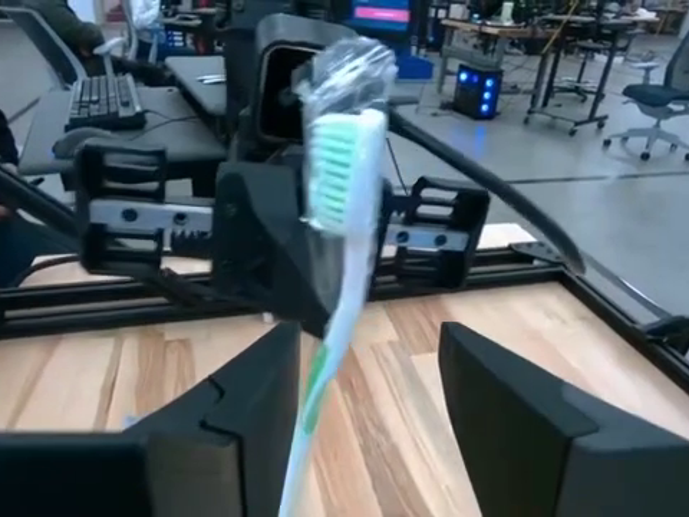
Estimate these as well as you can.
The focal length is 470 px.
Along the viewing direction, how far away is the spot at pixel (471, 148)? 4.10 m.
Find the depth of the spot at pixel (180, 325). 0.54 m.
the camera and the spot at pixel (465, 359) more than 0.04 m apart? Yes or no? Yes.
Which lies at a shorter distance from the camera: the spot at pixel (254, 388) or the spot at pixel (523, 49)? The spot at pixel (254, 388).
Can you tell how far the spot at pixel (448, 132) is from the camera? 4.49 m.
